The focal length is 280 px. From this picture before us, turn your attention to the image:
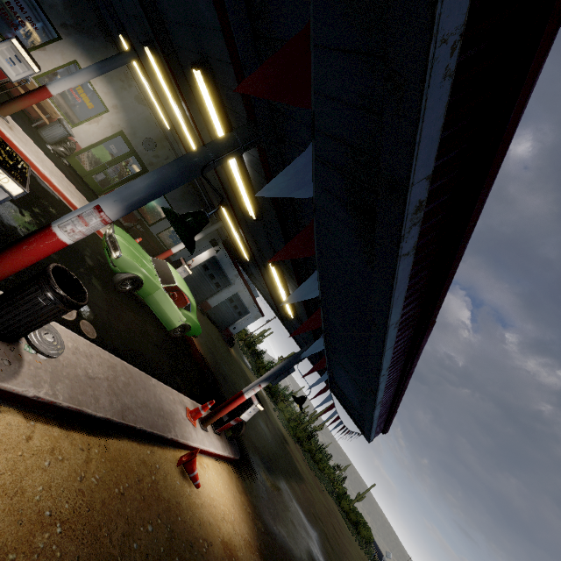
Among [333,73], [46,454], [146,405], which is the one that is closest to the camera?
[333,73]

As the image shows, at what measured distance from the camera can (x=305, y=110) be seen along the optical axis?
2.69m

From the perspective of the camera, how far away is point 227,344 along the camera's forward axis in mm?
25453

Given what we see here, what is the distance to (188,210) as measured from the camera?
1557cm

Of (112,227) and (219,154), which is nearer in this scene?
(219,154)

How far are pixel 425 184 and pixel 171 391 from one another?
7.33m

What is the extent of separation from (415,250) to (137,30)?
30.0ft

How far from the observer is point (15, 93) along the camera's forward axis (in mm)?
9680

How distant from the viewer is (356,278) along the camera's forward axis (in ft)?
12.5

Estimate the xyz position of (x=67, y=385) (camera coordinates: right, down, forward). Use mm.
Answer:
(-2976, 1467, 3928)

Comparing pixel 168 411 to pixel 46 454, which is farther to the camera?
pixel 168 411

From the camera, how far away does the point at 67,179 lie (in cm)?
936

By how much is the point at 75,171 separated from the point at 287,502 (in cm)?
1676

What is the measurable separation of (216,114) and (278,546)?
1102cm

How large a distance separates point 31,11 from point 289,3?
12204mm

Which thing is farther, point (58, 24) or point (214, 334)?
point (214, 334)

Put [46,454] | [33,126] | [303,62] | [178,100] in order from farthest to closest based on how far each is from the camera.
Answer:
[33,126] → [178,100] → [46,454] → [303,62]

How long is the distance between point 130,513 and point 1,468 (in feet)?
6.10

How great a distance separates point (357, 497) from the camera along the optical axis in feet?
200

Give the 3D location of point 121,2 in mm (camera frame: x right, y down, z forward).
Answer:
(-3948, -6907, 6961)

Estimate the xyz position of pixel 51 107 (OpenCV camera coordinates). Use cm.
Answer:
(-836, -631, 1023)

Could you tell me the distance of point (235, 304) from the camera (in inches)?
954

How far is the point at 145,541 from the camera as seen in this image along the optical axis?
378cm
